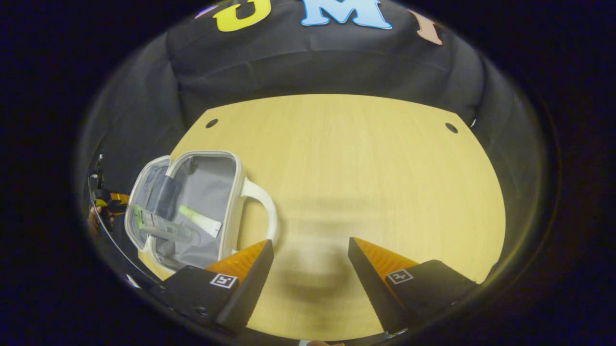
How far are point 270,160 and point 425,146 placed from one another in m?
0.361

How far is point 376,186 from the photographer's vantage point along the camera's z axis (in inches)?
9.79

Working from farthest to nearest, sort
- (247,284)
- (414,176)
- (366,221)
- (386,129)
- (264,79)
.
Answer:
(264,79) > (386,129) > (414,176) > (366,221) > (247,284)

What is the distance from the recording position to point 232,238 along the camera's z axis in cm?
18.8

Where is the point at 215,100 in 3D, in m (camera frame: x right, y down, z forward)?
(-0.505, -0.473, 0.625)

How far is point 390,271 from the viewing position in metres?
0.075

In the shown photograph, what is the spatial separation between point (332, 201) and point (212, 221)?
0.760 ft

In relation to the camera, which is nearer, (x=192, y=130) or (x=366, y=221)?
(x=366, y=221)

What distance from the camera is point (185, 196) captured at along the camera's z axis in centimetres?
27.5

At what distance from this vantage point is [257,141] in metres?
0.343

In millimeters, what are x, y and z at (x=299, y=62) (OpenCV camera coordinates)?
(-34, -512, 441)

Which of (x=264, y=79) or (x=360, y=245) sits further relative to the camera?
(x=264, y=79)

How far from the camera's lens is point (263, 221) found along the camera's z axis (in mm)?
248

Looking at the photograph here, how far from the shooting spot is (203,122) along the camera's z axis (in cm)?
45.5

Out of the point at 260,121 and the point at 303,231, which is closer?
the point at 303,231

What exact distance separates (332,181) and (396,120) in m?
0.278

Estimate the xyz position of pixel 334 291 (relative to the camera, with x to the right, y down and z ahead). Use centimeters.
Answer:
(3.9, 18.9, 16.2)

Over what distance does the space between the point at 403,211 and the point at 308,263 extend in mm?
179

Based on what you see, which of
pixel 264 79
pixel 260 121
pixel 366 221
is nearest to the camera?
pixel 366 221

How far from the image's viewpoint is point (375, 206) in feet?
0.753

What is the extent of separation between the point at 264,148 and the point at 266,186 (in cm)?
10.6

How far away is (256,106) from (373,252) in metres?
0.528

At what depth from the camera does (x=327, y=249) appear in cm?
20.4
